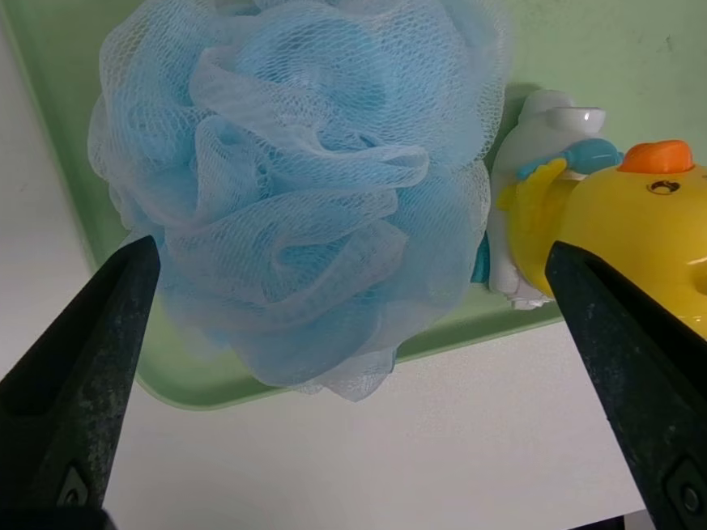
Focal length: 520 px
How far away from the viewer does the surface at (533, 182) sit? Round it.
Close to 20 cm.
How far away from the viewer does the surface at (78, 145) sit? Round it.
Close to 21 cm.
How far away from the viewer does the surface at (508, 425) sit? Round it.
Close to 29 cm.
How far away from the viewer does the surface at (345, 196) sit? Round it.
Close to 12 cm.
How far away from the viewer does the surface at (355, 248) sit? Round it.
Close to 13 cm.
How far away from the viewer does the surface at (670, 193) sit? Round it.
Close to 15 cm.
